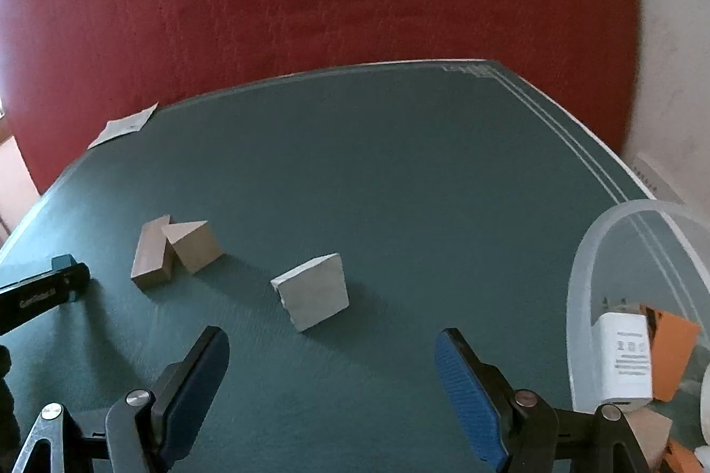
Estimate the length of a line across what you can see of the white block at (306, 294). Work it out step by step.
Actual span ≈ 3.1 cm
Opposite edges: (283, 307), (344, 276)
Span in the image = √((344 − 283)² + (307 − 276)²) = 68 px
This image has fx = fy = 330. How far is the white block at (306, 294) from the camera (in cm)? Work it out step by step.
Distance from the camera = focal length × actual span ÷ span in the image = 330 × 3.1 ÷ 68 = 15.0 cm
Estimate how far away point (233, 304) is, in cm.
17.9
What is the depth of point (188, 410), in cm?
7.3
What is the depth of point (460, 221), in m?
0.20
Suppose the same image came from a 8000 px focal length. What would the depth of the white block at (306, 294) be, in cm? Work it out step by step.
Distance from the camera = focal length × actual span ÷ span in the image = 8000 × 3.1 ÷ 68 = 364.7 cm
